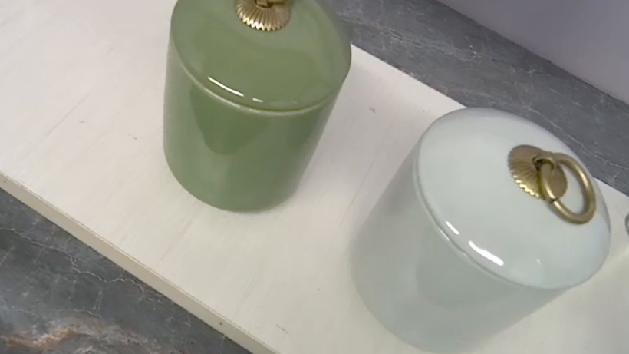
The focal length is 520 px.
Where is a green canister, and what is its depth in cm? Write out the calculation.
Location: (258, 41)
Edges: (167, 81), (335, 97)
Size in the image = √((335 - 167)² + (97 - 81)²) = 169 px
Real size ≈ 6.8 cm
Depth = focal length · real size / size in the image = 520 · 6.8 / 169 = 20.9 cm
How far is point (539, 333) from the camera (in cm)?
25.2
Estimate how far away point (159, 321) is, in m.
0.288
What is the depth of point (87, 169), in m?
0.252
